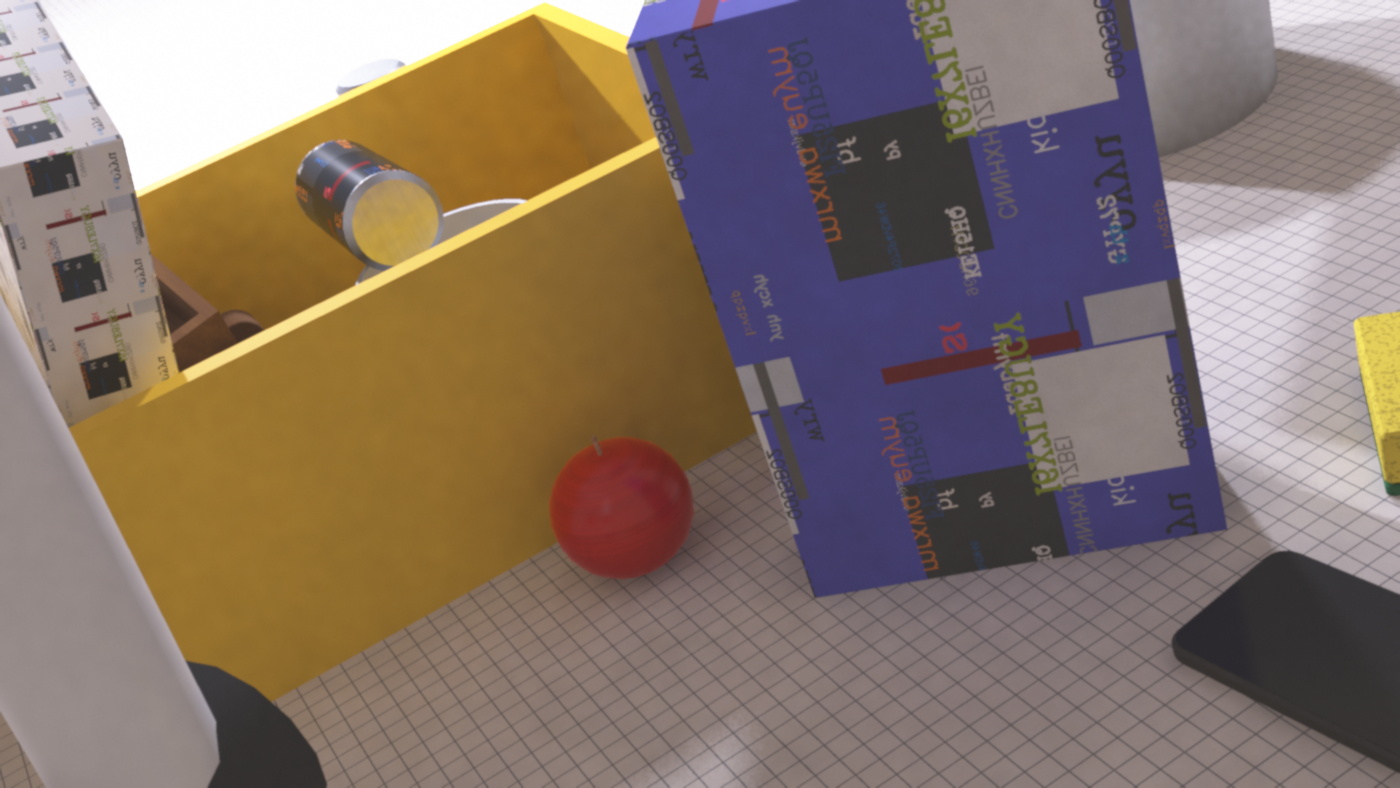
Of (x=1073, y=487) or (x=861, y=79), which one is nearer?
(x=861, y=79)

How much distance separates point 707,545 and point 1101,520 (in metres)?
0.199

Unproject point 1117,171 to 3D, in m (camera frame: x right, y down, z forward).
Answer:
(0.158, -0.084, 0.656)

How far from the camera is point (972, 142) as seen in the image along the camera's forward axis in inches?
25.82

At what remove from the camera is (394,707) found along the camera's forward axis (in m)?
0.813

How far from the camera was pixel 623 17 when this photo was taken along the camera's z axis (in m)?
1.589

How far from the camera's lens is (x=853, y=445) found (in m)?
0.737

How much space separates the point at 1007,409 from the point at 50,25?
0.486 metres

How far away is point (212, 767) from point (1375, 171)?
2.360 ft

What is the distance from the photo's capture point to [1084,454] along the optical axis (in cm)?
72.7

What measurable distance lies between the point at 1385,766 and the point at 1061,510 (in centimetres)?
17.9

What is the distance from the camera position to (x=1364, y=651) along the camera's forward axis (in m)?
0.646

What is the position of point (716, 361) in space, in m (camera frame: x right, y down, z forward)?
(0.009, -0.017, 0.894)

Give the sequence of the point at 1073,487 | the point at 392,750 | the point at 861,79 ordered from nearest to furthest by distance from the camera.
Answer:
the point at 861,79 < the point at 1073,487 < the point at 392,750

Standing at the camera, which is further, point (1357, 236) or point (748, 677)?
point (1357, 236)

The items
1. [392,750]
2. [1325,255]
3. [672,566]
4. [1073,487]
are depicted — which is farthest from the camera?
[1325,255]

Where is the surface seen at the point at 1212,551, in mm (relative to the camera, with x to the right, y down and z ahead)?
(217, 67, 731)

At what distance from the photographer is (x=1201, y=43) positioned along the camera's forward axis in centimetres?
101.2

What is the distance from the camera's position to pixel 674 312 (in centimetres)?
87.2

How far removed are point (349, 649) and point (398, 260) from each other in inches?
7.89

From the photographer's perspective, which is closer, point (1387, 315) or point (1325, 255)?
point (1387, 315)

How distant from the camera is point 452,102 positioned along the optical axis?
1083 millimetres

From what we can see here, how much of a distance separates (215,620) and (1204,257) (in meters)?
0.545
